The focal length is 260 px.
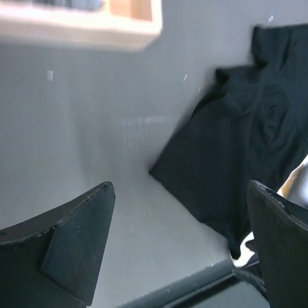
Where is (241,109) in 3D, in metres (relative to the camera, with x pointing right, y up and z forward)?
(0.097, 0.049, 0.274)

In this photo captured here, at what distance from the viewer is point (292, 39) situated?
1.077 feet

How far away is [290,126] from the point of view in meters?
0.337

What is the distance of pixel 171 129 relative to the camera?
0.875ft

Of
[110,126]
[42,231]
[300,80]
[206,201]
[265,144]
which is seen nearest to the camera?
[42,231]

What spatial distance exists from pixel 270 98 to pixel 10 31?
28.1 centimetres

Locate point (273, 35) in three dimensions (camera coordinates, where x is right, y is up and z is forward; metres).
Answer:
(0.154, 0.153, 0.314)

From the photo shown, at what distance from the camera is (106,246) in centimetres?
24.9

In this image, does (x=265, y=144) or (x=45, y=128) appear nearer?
(x=45, y=128)

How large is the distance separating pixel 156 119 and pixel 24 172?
12.5cm

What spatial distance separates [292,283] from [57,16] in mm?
192

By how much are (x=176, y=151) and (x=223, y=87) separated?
0.085m

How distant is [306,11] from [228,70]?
0.183 meters

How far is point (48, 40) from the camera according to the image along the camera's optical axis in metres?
0.211

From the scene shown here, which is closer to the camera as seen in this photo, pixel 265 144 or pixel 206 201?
pixel 206 201

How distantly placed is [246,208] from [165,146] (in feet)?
0.438

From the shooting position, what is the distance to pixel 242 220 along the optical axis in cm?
30.6

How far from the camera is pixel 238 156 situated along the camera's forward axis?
0.294 metres

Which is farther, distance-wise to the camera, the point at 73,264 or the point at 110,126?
the point at 110,126

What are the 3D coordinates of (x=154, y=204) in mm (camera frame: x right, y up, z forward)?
(1, -52, 266)

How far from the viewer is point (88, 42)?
0.723 feet

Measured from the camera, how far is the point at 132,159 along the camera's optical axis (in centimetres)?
25.2

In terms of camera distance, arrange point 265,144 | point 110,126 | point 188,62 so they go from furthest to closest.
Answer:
1. point 265,144
2. point 188,62
3. point 110,126
